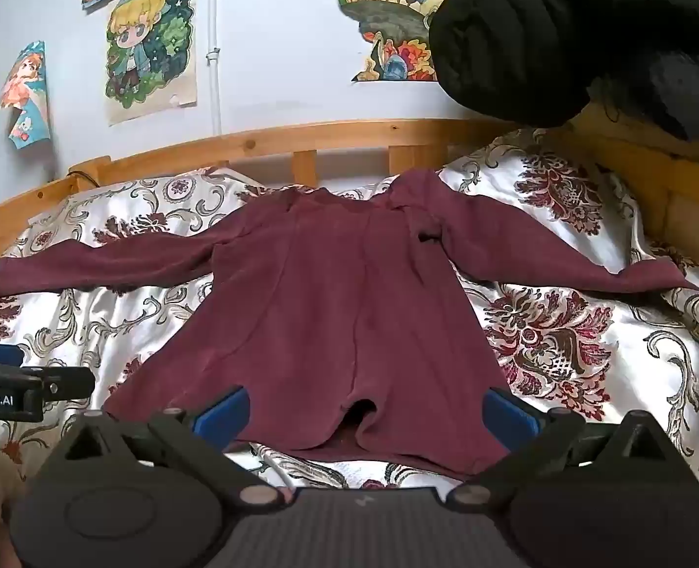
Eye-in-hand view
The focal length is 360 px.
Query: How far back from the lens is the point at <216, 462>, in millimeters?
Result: ~64 mm
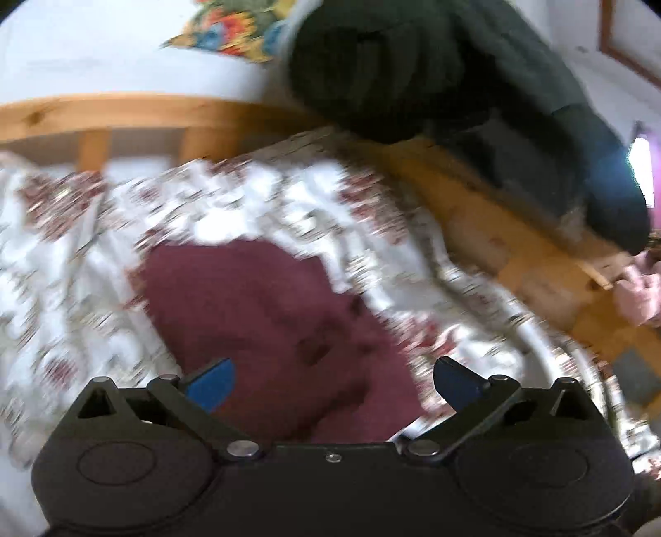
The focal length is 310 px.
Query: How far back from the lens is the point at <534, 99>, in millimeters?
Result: ~279 mm
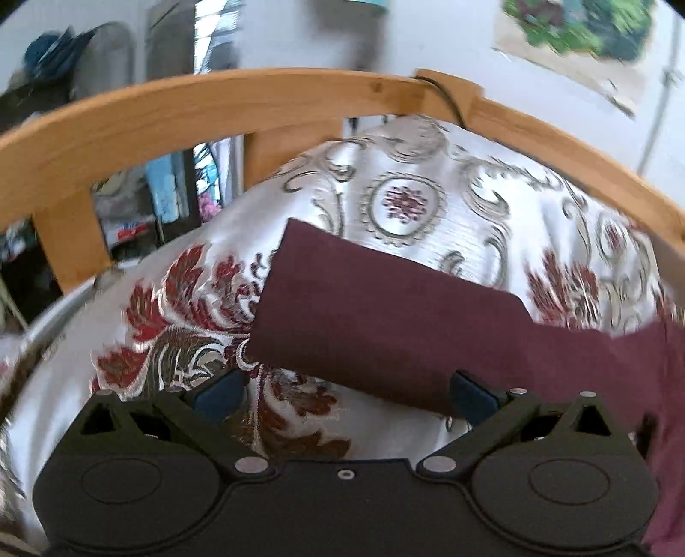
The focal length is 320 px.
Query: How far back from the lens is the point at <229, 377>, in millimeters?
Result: ~116 mm
